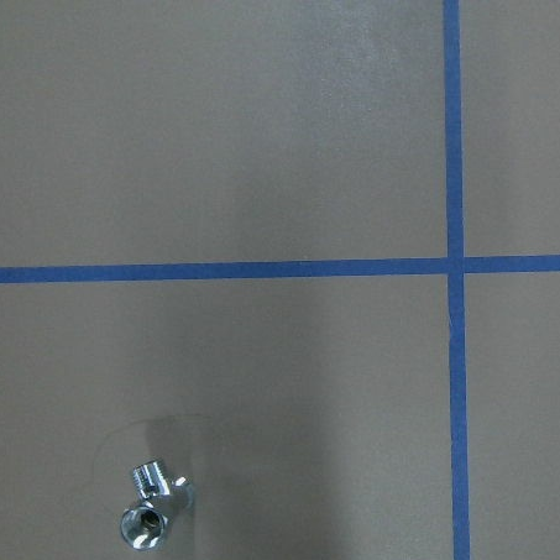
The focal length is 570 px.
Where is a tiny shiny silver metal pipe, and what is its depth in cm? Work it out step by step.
Location: (146, 522)
Edge pixels: (124, 538), (168, 479)
Size in the image = √((168 − 124)² + (538 − 479)²) = 74 px
Physical size ≈ 3.8 cm
Distance from the camera = focal length × physical size ÷ size in the image = 570 × 3.8 ÷ 74 = 29.3 cm
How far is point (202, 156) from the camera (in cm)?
36.1
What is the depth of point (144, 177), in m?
0.361
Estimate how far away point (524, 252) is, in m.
0.354
